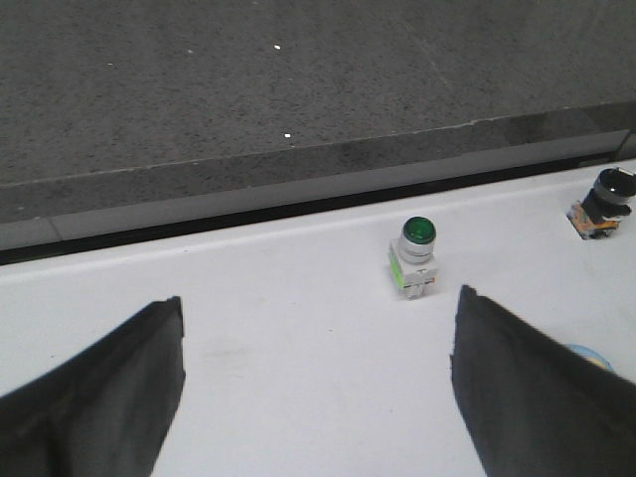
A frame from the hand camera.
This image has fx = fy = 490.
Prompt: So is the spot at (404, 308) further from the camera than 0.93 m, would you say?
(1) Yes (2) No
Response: (2) No

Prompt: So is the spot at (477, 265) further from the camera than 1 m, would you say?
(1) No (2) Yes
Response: (1) No

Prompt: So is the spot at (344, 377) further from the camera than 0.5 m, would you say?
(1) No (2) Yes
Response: (1) No

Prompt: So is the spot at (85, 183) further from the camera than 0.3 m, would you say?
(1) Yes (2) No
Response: (1) Yes

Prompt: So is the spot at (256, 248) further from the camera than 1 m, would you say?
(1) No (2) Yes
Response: (1) No

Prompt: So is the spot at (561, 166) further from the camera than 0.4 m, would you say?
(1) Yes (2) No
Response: (1) Yes

